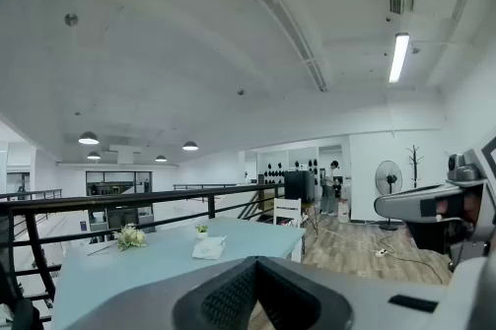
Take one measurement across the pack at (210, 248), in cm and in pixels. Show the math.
Actual size ~ 12.9 cm
Edges: (194, 248), (224, 248)
Size in the image = 224 - 194 = 30 px
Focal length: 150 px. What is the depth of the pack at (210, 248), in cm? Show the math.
Distance = focal length * actual size / size in the image = 150 * 12.9 / 30 = 64.5 cm
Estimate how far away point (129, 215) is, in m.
5.68
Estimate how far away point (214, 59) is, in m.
2.41
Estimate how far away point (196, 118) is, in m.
4.77
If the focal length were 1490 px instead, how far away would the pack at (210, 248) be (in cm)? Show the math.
Distance = focal length * actual size / size in the image = 1490 * 12.9 / 30 = 640.7 cm
